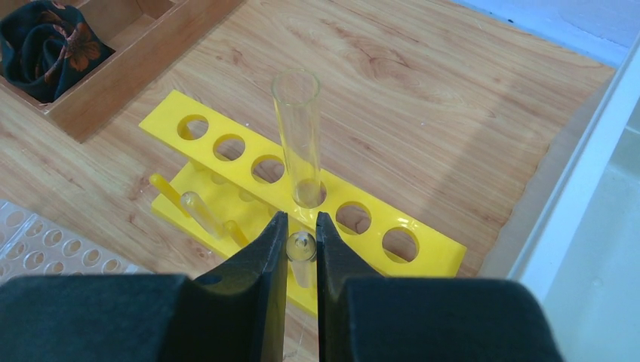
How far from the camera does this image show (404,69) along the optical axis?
372 mm

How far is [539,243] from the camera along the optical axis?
138 millimetres

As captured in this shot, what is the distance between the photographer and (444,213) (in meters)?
0.296

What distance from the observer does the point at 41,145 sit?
1.052ft

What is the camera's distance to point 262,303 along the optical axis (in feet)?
0.226

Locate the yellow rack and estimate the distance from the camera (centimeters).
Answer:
(172, 108), 23.2 centimeters

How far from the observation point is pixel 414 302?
32 millimetres

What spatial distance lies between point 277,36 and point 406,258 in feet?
0.968

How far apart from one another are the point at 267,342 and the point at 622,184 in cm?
38.3

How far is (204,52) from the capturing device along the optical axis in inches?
14.93

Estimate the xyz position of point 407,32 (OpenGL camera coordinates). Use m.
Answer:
(0.112, 0.180, -0.398)

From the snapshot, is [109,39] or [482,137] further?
[109,39]

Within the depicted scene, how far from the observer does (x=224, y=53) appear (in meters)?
0.379

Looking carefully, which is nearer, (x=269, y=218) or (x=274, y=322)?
(x=274, y=322)

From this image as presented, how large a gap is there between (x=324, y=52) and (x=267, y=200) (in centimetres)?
24.6

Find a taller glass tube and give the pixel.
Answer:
[297,128]

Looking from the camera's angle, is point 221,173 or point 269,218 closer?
point 221,173

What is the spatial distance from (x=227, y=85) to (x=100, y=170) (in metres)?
0.153

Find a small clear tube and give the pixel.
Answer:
(301,248)

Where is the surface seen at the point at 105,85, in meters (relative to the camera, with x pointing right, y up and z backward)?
(-0.207, 0.091, -0.314)
